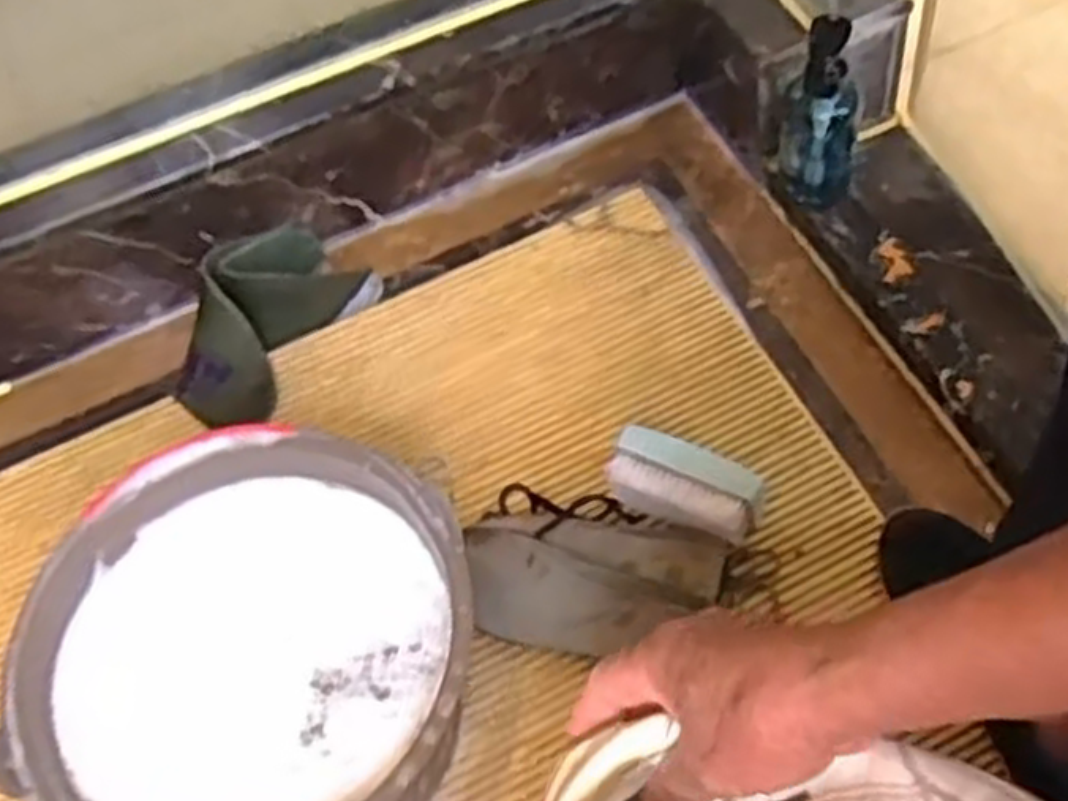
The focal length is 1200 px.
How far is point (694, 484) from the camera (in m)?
0.871
